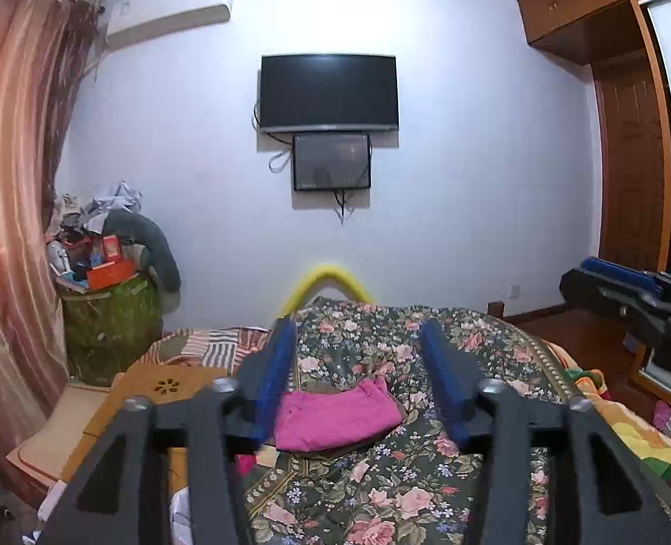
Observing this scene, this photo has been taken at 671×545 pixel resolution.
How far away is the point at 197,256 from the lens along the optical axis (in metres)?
1.646

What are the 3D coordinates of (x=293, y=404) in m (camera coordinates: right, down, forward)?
(-0.094, 0.290, 0.638)

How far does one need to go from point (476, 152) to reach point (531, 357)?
1405mm

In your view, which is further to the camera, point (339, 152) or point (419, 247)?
point (419, 247)

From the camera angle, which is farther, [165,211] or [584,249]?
[584,249]

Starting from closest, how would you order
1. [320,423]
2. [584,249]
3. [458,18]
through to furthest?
[320,423] → [458,18] → [584,249]

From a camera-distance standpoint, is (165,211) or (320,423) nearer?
(320,423)

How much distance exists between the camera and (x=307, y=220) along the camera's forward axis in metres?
1.660

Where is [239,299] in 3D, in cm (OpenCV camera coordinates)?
(-55.1, 16.0, 173.2)

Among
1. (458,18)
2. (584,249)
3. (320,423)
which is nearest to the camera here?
(320,423)

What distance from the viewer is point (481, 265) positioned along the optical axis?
1.841 metres

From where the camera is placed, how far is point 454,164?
1.651 meters

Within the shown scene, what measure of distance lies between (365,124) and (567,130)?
1607 mm

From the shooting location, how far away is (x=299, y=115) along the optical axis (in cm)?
144.3

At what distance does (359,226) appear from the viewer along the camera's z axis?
1693 millimetres

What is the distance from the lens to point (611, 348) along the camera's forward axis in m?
1.403

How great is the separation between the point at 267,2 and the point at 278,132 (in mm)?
877

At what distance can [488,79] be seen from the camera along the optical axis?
152.2 cm

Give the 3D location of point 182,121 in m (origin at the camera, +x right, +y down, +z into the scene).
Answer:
(-0.880, -0.823, 1.447)

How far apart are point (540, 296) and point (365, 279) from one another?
1398 mm

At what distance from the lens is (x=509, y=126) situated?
5.302 ft

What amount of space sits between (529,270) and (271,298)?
1.755 meters

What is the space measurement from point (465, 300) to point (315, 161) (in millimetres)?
1268
